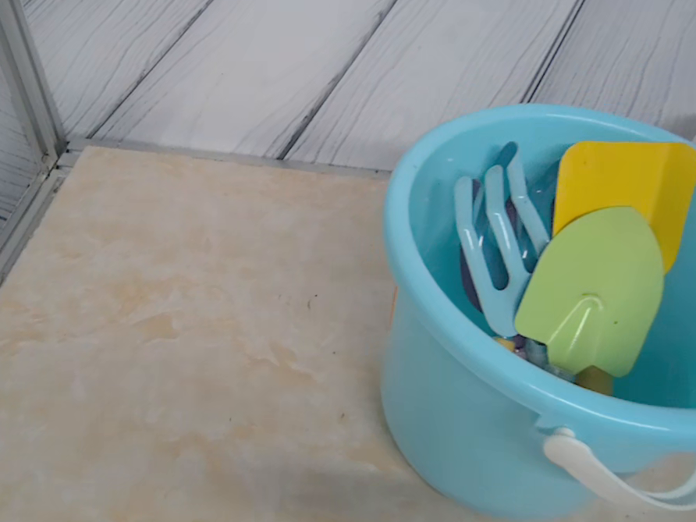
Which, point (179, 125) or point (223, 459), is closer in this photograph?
point (223, 459)

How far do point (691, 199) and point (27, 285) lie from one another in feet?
1.58

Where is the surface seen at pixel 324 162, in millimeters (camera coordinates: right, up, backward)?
(-29, 101, -600)

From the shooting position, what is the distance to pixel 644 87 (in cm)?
56.1

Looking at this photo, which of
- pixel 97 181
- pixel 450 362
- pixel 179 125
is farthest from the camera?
pixel 179 125

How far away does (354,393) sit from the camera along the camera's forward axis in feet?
1.31

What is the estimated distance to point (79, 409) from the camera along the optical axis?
350 mm

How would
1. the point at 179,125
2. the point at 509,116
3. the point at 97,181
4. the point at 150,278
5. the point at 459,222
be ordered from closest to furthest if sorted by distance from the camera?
1. the point at 459,222
2. the point at 509,116
3. the point at 150,278
4. the point at 97,181
5. the point at 179,125

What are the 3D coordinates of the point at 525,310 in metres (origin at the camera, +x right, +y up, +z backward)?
(0.100, -0.028, -0.323)

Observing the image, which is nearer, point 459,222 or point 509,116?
point 459,222

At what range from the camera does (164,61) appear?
542 millimetres

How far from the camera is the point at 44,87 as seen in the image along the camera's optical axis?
0.53 m

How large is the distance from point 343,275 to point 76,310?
23.2 cm

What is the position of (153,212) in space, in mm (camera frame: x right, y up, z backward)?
(-192, 43, -495)

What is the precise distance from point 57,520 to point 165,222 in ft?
0.88

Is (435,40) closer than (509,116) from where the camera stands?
No

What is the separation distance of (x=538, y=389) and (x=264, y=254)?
0.31 metres

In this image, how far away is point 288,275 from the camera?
466mm

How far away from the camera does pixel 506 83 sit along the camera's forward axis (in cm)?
55.5

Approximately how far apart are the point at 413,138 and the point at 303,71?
134 mm

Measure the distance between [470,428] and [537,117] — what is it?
198 millimetres

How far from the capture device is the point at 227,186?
52.9cm

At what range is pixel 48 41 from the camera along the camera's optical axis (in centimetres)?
53.0
